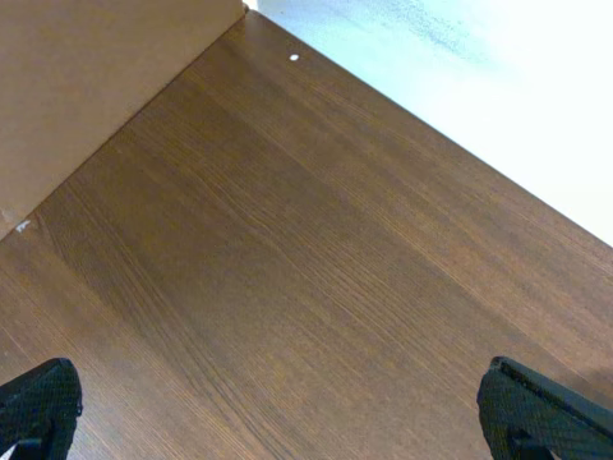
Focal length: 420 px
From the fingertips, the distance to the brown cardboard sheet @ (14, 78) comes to 433 mm.
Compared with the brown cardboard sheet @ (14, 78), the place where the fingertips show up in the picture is lower.
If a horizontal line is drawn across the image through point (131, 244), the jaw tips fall below it.
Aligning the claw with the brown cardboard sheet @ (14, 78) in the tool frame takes 261 mm to the left and 31 mm up.
